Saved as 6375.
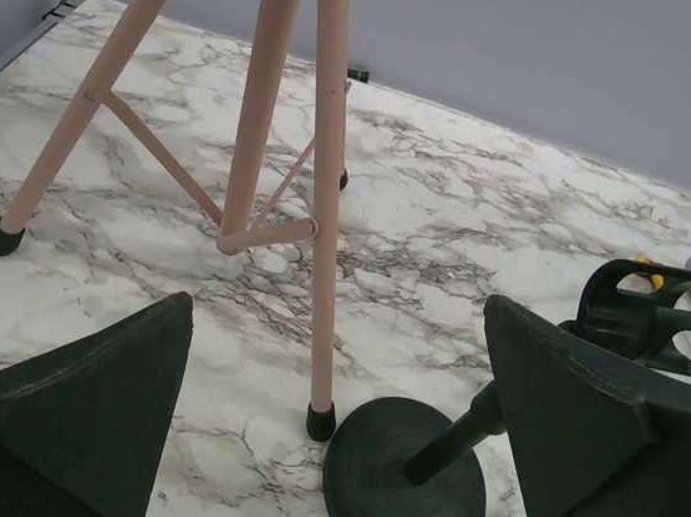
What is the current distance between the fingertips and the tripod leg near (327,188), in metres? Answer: Roughly 0.110 m.
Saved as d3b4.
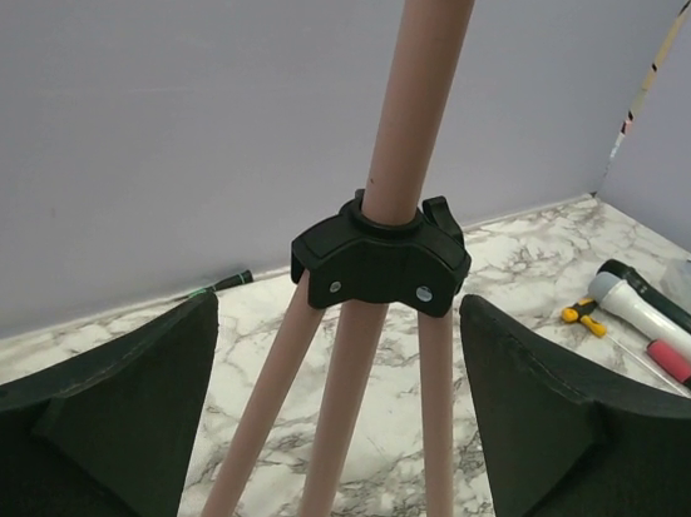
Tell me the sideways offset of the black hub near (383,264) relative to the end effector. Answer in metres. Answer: That's 0.015 m right.
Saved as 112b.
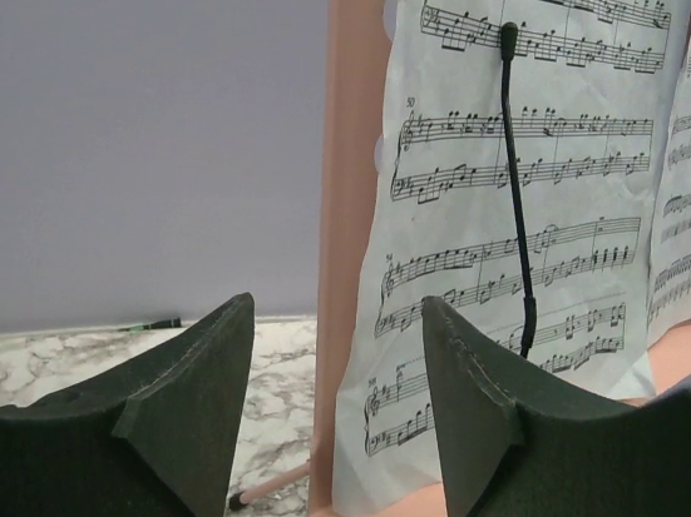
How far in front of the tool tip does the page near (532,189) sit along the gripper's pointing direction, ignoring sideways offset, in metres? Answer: The page near (532,189): 0.084 m.
